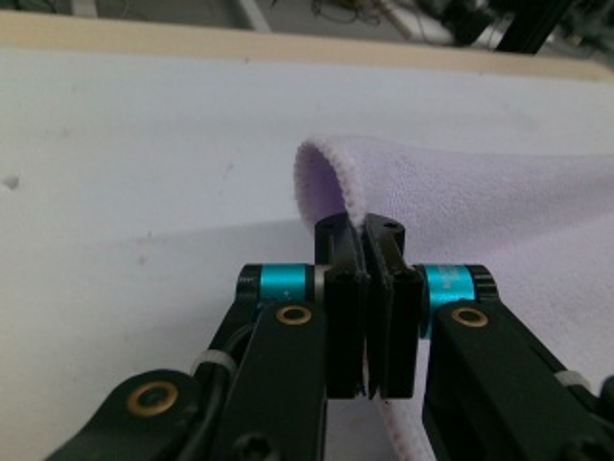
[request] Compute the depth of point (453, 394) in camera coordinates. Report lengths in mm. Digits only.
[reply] 67
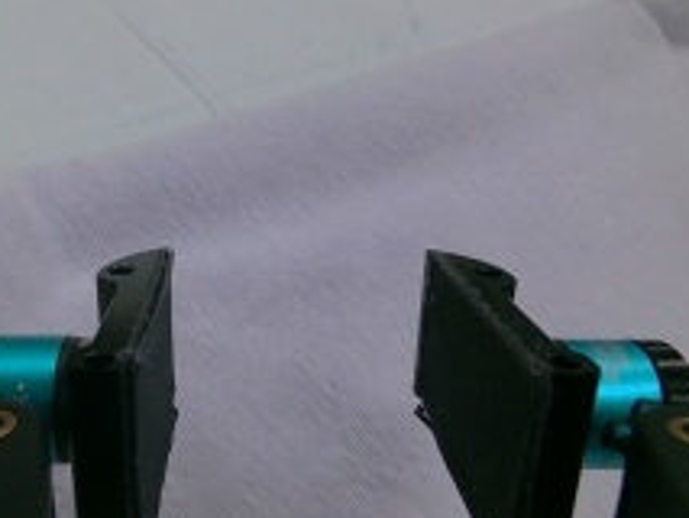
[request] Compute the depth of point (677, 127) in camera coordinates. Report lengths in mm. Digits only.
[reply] 319
